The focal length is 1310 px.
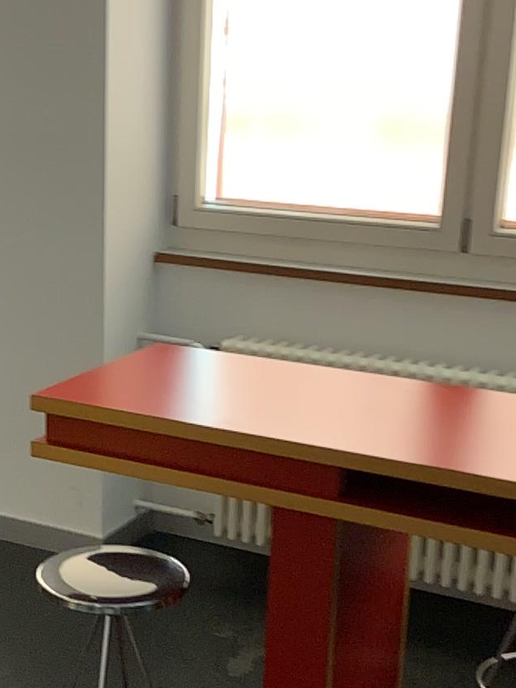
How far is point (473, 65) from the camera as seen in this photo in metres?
3.48

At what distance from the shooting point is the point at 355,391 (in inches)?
97.5

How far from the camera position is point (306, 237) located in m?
3.78

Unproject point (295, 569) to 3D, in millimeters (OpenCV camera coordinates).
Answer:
(68, 418, 2422)

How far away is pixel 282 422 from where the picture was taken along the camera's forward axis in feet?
7.66

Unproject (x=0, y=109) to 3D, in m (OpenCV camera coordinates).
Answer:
(-0.73, -0.67, 3.72)

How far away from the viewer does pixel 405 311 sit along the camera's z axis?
368 centimetres

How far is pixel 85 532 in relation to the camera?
12.8 ft

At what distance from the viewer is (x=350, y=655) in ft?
7.98

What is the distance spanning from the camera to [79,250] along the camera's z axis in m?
3.68

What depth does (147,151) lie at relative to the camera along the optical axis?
3.87 meters
